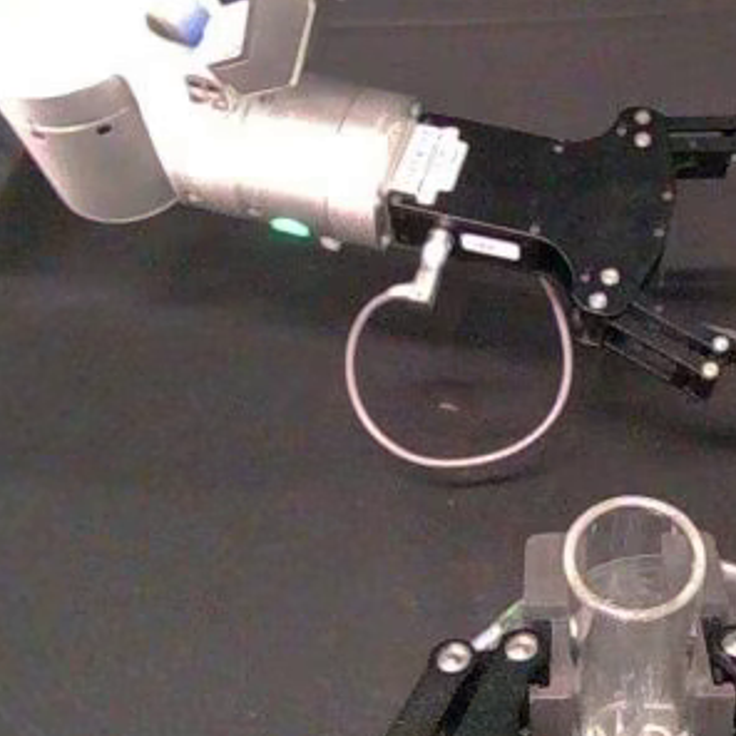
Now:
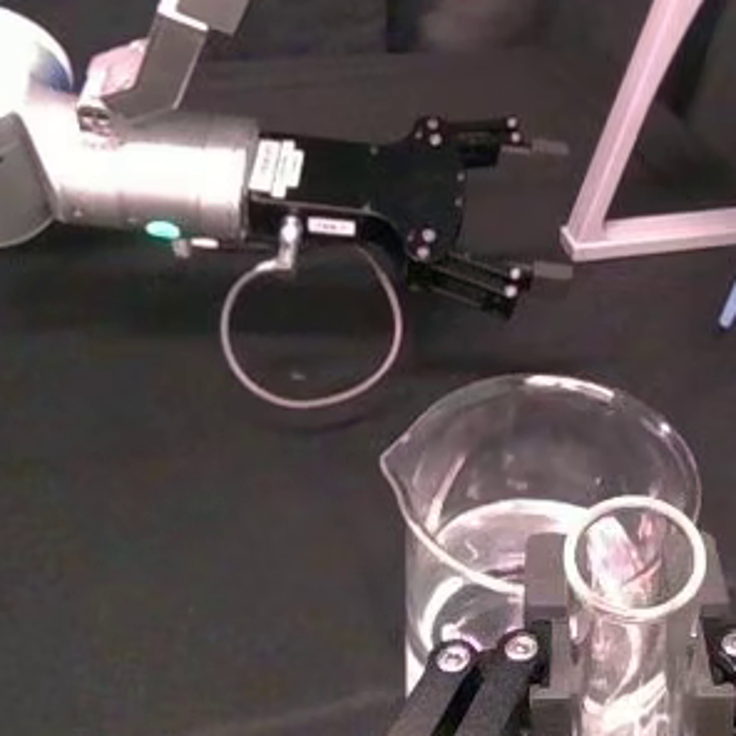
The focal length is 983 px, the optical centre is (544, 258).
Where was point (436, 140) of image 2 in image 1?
[643, 140]
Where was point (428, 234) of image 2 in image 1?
[610, 276]
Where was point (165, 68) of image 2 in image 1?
[273, 36]
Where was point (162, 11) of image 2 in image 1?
out of view
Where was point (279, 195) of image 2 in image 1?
[427, 201]
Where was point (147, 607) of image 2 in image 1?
[206, 695]
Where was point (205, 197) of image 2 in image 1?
[333, 197]
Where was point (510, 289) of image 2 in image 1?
[710, 367]
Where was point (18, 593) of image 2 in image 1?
[77, 641]
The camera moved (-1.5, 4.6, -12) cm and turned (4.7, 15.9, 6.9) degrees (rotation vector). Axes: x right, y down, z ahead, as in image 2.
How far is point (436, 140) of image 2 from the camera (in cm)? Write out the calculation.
In image 1: (643, 140)
Lens distortion: small
Corrected for the turn = (643, 140) rotated by (-4.7, -15.9, -6.9) degrees = (359, 226)
Disparity in y = 226 − 140 = 86 px
Pixels from centre = 226 − 258 = -32 px
Depth = (focal length × move down − pixels from centre × move ahead) ÷ disparity = (983 × 4.6 − (-32) × (-12)) ÷ 86 = (4521.8 − 384) ÷ 86 = 4137.8 ÷ 86 = 48.1 cm
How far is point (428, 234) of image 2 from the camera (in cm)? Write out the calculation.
In image 1: (610, 276)
Lens distortion: small
Corrected for the turn = (610, 276) rotated by (-4.7, -15.9, -6.9) degrees = (341, 367)
Disparity in y = 367 − 234 = 133 px
Pixels from centre = 367 − 258 = 109 px
Depth = (focal length × move down − pixels from centre × move ahead) ÷ disparity = (983 × 4.6 − 109 × (-12)) ÷ 133 = (4521.8 − (-1308)) ÷ 133 = 5829.8 ÷ 133 = 43.8 cm
